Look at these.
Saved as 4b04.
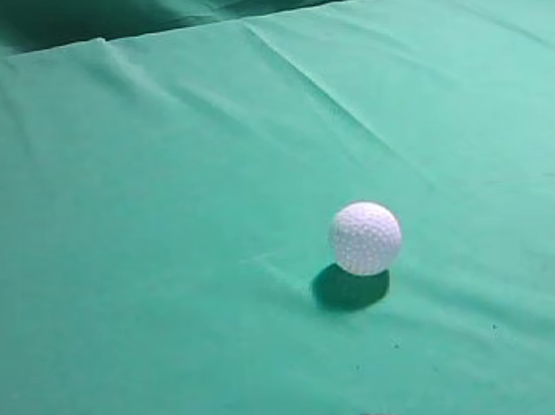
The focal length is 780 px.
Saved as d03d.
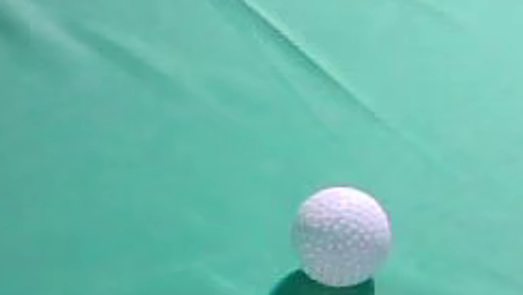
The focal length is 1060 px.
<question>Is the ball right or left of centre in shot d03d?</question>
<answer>right</answer>
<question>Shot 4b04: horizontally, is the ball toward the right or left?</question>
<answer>right</answer>
